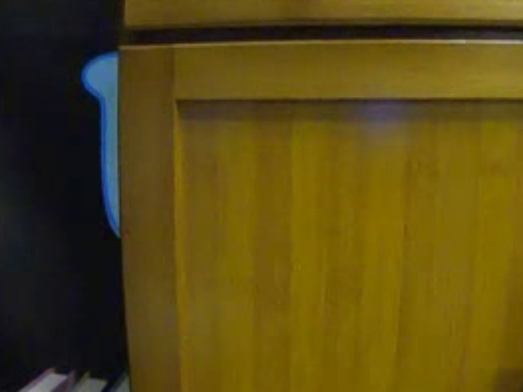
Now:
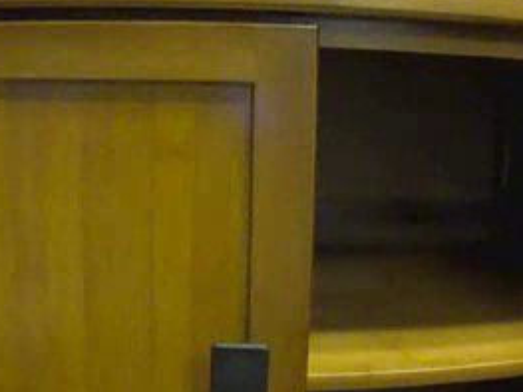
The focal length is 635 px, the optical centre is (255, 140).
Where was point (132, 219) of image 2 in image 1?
[454, 239]
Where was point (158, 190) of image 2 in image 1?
[481, 209]
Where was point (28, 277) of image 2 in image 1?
[341, 302]
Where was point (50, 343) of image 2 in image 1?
[356, 368]
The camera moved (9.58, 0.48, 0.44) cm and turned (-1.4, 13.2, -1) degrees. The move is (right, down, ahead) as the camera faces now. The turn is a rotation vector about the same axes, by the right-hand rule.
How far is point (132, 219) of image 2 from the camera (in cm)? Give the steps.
In image 1: (454, 239)
Lens distortion: too large to triangulate
Depth by eye: about 34.0 cm
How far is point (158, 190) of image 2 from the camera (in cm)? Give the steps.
In image 1: (481, 209)
Lens distortion: too large to triangulate
Depth by eye: about 34.0 cm
